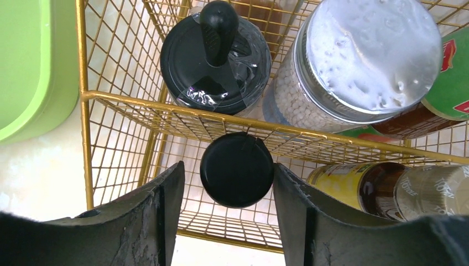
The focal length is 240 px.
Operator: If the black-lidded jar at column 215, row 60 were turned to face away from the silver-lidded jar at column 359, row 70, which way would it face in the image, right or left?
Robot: left
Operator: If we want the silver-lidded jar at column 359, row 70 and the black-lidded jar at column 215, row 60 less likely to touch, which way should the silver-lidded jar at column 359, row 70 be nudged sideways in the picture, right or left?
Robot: right
